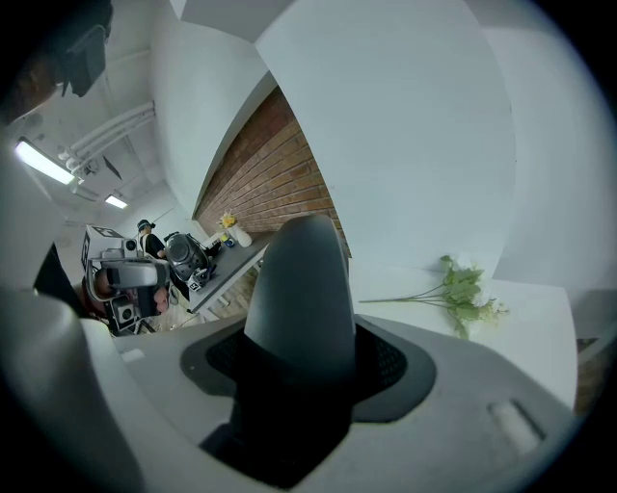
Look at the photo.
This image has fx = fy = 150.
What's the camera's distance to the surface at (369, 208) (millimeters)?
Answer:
328
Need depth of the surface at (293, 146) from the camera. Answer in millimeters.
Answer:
552
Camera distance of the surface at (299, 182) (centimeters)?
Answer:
67.3
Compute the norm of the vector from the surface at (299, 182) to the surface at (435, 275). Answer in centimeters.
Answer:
64.8
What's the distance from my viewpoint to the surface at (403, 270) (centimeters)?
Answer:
36.5
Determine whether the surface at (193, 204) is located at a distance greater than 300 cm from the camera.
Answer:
no
